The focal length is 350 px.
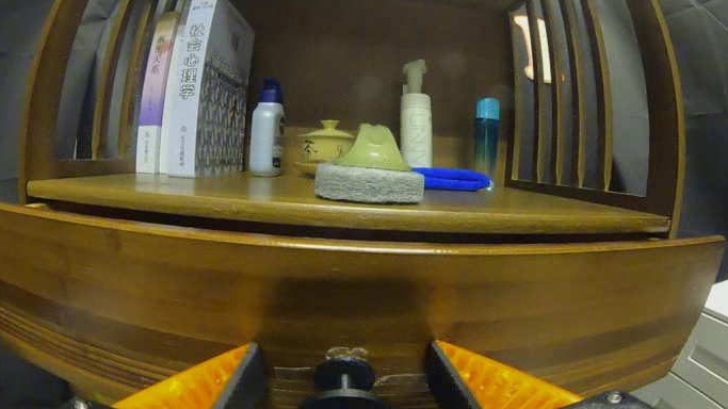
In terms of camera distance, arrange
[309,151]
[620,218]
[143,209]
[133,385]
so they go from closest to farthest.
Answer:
[133,385], [143,209], [620,218], [309,151]

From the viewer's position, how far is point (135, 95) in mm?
329

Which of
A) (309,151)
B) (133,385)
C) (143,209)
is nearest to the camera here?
(133,385)

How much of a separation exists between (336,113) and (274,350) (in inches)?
17.90

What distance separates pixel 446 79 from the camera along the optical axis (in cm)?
53.5

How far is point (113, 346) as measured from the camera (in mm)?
139

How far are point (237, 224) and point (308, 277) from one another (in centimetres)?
7.2

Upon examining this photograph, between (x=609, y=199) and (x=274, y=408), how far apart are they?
1.198 feet

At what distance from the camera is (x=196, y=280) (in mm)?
137

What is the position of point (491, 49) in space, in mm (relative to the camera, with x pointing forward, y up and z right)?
(530, 311, 230)

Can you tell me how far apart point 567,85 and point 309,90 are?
38.6cm

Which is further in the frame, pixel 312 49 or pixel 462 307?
pixel 312 49

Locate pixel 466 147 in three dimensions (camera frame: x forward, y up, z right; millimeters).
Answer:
(554, 107, 170)

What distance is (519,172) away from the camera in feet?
1.700

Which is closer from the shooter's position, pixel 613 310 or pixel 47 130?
pixel 613 310

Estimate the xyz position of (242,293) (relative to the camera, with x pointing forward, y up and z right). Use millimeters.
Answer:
(139, -44, -52)

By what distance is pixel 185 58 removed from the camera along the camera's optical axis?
0.310 metres

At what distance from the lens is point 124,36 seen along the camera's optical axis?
274mm

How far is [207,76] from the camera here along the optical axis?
32.8 centimetres

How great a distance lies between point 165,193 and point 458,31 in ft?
1.820

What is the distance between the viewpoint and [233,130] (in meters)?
0.440

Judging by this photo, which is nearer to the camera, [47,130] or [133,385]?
[133,385]

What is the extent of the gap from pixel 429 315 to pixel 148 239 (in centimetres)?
13.1
